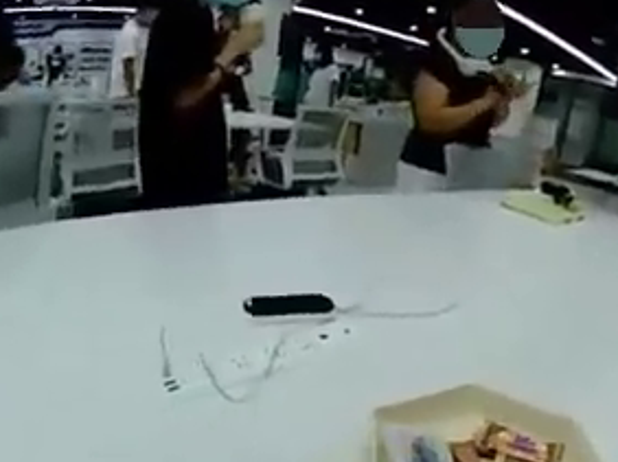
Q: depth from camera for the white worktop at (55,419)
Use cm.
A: Approx. 35.7 cm.
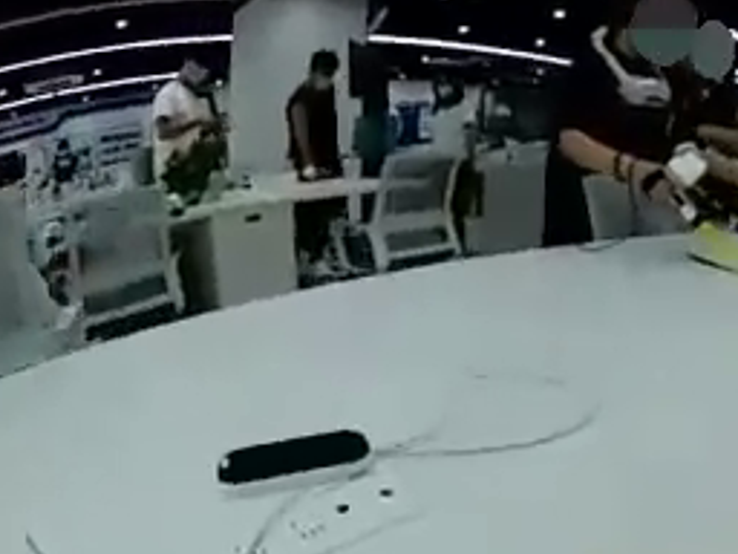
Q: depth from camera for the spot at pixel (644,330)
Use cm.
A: Approx. 70.3 cm.
